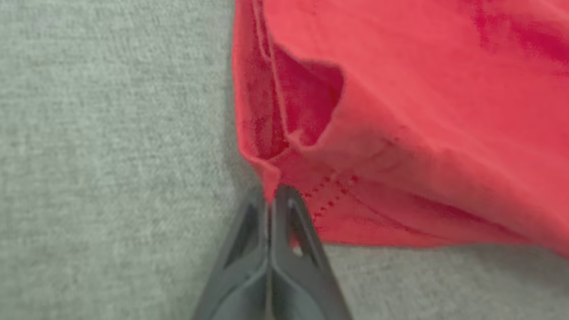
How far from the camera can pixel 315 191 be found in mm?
103

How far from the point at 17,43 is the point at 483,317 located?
0.411ft

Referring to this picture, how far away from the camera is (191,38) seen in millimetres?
118

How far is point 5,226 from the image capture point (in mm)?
80

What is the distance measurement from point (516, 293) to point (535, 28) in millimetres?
89

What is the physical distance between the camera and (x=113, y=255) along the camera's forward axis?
0.084 meters

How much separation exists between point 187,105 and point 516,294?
0.302 feet

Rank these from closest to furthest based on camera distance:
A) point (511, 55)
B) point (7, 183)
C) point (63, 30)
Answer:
point (7, 183), point (63, 30), point (511, 55)

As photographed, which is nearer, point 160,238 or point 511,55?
point 160,238

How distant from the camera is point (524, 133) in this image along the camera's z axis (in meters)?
0.135

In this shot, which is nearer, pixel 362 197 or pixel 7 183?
pixel 7 183

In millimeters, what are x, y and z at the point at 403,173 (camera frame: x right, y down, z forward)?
(27, 3, 103)

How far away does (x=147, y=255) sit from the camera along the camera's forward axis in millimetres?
86

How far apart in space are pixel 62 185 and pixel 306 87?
6.1cm

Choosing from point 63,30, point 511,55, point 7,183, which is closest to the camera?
point 7,183

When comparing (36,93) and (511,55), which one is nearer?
(36,93)

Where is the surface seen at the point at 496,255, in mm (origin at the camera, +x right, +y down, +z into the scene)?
(53, 24, 116)

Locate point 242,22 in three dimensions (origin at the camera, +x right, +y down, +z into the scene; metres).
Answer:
(-0.012, -0.038, 0.124)

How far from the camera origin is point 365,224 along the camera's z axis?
0.345ft

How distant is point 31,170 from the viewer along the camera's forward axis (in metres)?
0.087

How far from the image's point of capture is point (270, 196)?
0.097 m

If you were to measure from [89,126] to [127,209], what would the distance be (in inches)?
0.83

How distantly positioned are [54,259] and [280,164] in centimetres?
5.0
